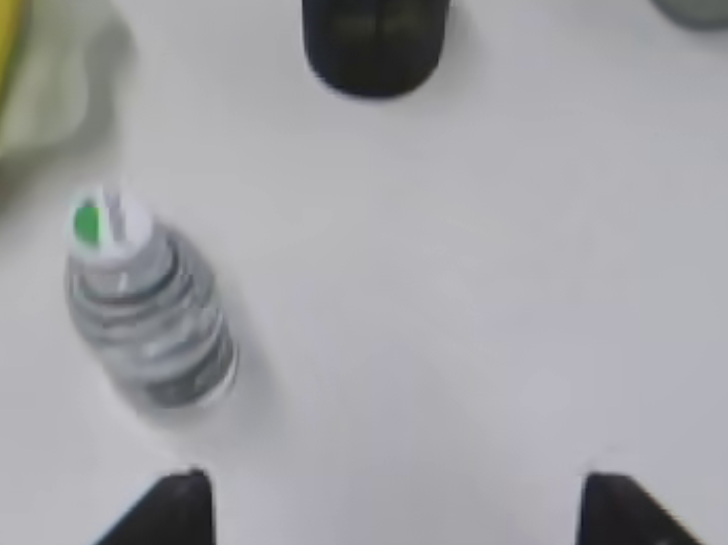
Question: Depth to the spot at pixel [477, 244], please. I need it in centimetres. Answer in JSON.
Answer: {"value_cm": 53.1}

Question: In the actual world, the spot at pixel [51, 531] is how far from the spot at pixel [546, 487]? I need it in centimetres. Answer in JSON.
Answer: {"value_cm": 22.8}

Question: Estimate the camera's range to the spot at pixel [51, 531]. I need it in centimetres. Answer in JSON.
Answer: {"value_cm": 46.9}

Question: What is the true 3D distance from the spot at pixel [343, 520] to the spot at pixel [523, 145]? I need it in centimetres. Answer in JSON.
Answer: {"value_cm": 22.1}

Question: Which is at less depth: the spot at pixel [523, 145] or the spot at pixel [343, 520]? Answer in JSON.
Answer: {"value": "spot at pixel [343, 520]"}

Question: What's the spatial distance between the spot at pixel [601, 367] and the spot at pixel [477, 244]? I need it in centimetres. Answer in JSON.
Answer: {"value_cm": 8.8}

Question: Tell me the distance from the viewpoint to the spot at pixel [498, 489]. I need it in centimetres. Answer in JSON.
Answer: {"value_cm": 48.3}

